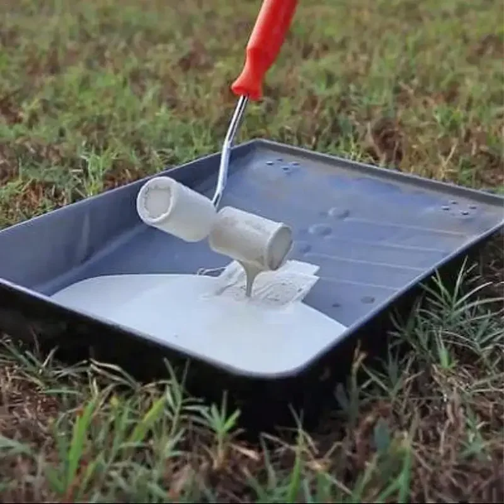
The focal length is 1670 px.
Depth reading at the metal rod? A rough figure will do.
1.4 metres.
